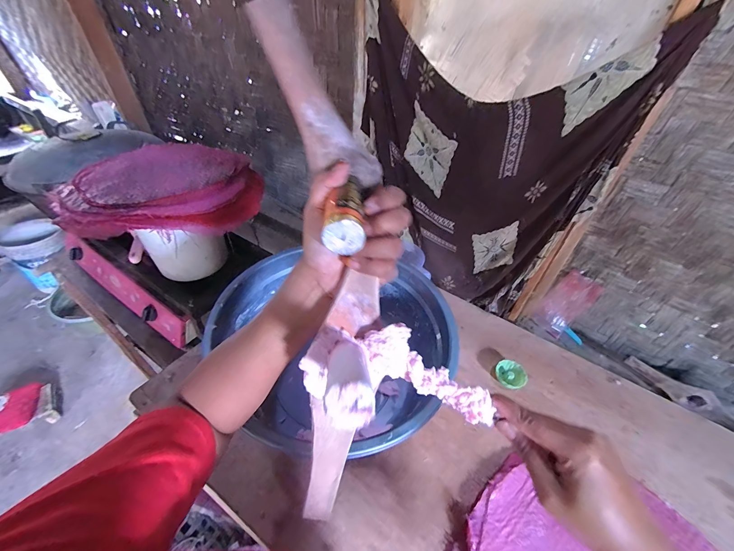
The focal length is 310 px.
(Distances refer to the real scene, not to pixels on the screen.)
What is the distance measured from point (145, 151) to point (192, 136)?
0.695 metres

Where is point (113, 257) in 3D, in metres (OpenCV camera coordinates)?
(-0.786, -0.055, 0.979)

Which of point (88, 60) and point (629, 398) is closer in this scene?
point (629, 398)

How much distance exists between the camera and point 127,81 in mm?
1516

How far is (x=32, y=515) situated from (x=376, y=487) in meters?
0.447

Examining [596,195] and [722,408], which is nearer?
[596,195]

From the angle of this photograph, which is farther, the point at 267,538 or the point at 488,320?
the point at 488,320

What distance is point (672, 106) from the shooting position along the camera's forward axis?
1.784ft

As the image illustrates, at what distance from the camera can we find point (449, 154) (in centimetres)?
67.1

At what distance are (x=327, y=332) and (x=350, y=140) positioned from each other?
0.568ft

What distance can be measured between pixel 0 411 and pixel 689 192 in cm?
236.4

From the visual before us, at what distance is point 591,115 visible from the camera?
0.511 metres

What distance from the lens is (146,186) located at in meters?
0.765

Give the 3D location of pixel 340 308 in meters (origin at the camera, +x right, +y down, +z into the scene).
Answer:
(-0.024, 0.030, 0.286)

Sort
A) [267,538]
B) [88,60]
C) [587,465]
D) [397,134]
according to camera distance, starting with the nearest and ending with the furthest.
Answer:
[587,465], [267,538], [397,134], [88,60]

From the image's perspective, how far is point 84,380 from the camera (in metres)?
1.618

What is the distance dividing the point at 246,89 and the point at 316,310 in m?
1.126

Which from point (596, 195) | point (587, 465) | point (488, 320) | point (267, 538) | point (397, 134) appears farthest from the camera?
point (488, 320)

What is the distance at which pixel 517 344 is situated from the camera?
74.3 cm

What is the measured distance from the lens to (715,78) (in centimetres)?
49.8

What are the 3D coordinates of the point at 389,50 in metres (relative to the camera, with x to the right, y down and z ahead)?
(0.045, -0.444, 0.621)

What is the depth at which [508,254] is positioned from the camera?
2.344 feet

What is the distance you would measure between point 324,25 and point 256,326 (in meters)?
0.859
